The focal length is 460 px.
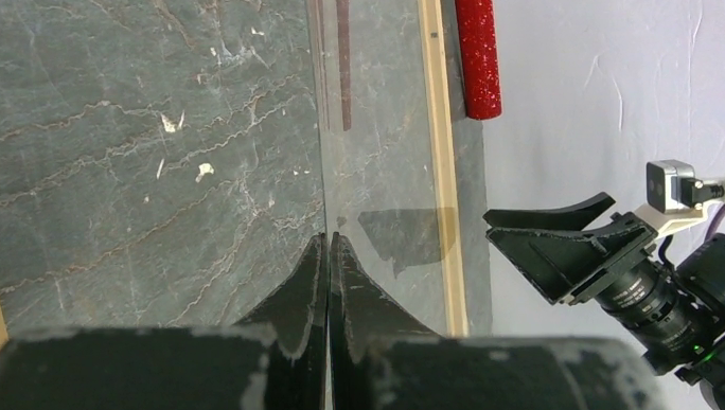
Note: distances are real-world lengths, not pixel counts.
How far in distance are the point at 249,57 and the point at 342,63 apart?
0.091 m

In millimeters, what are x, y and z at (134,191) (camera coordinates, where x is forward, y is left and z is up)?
(160, 82, 5)

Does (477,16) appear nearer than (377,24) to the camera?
No

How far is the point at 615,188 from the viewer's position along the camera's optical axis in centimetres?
61.7

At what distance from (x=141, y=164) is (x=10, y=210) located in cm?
4.6

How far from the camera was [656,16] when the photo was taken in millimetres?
555

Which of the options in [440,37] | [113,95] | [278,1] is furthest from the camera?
[440,37]

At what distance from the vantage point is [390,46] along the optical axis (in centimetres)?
35.9

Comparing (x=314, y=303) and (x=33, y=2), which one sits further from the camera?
(x=33, y=2)

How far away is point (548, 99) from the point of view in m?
0.627

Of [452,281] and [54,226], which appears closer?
[54,226]

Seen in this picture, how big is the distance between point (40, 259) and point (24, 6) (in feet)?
0.246

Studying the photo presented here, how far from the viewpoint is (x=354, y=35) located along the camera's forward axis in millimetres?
306

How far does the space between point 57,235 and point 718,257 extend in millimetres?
474

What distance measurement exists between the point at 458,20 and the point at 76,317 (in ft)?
1.558

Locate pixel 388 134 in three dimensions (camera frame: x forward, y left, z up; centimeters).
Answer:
(35.3, -1.9, 5.5)

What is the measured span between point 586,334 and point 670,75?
366mm

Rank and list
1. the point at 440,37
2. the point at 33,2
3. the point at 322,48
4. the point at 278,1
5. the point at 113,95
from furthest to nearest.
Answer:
the point at 440,37, the point at 322,48, the point at 278,1, the point at 113,95, the point at 33,2

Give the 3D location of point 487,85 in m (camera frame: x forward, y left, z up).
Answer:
(0.519, -0.139, 0.135)

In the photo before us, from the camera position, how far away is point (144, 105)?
16.3 centimetres

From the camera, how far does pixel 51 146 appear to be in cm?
13.4

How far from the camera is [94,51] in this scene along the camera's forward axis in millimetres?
146

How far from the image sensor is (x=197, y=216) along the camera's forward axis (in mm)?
186
